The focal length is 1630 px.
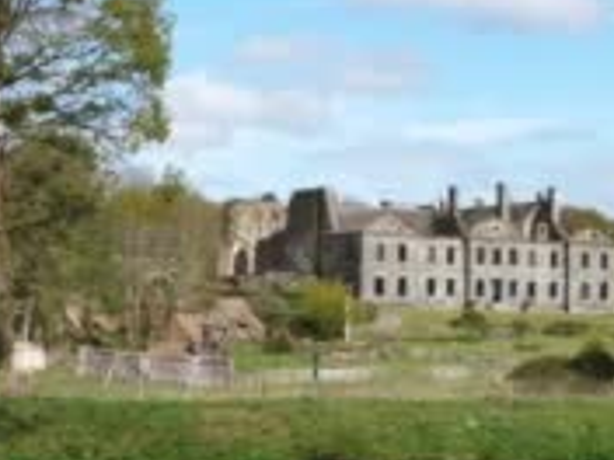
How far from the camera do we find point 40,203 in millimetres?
35808

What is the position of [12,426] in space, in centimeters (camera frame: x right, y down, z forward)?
(-599, 403, 3357)

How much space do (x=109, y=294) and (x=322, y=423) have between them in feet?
80.5

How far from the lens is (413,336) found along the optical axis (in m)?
77.2

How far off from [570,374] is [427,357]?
7.04 m

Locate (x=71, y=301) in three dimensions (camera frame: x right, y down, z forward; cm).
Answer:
(-856, 263, 6017)

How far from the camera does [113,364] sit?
4393 centimetres

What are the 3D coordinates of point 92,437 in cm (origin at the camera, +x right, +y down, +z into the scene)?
(-442, 430, 3397)

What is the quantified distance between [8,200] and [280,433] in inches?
366

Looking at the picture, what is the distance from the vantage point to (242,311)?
73.4 meters

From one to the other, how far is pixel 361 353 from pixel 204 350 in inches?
238

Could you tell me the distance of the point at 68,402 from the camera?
35.2 meters

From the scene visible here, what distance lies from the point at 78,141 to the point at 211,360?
1594 centimetres

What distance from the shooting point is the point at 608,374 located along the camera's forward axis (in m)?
56.2

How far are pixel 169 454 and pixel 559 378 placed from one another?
2177cm

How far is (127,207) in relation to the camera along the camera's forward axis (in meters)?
34.0

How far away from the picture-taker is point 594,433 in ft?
126

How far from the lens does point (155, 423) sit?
3528 centimetres
